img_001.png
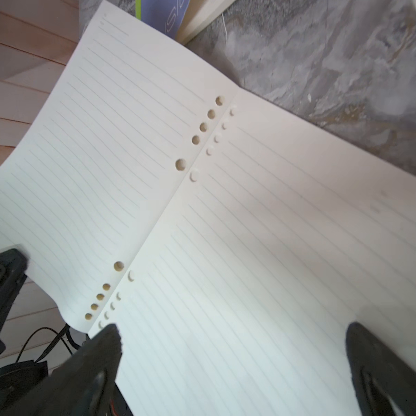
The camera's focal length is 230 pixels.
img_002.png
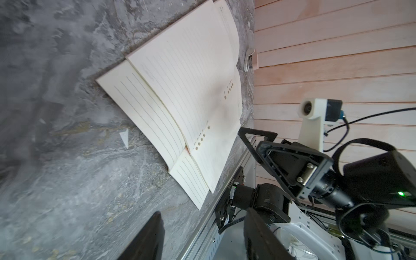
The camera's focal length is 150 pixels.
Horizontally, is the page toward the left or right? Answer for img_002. Left
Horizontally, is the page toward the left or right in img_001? Left
